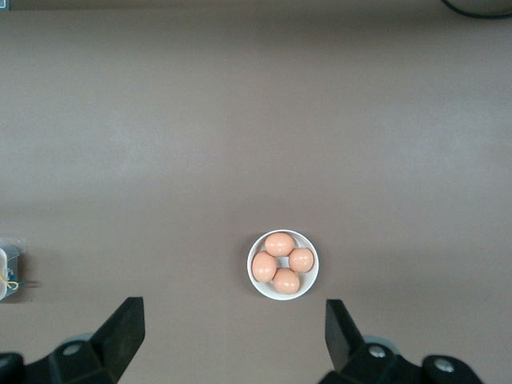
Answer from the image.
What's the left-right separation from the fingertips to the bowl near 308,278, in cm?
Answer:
right 10.1
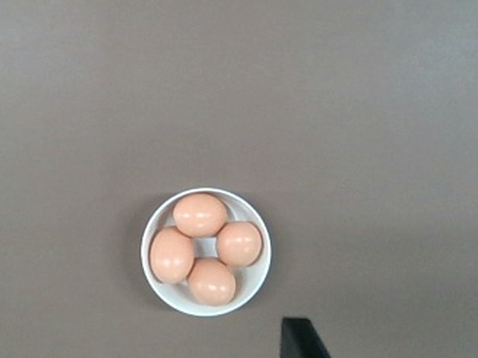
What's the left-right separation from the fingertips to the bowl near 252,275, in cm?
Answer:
right 10.3
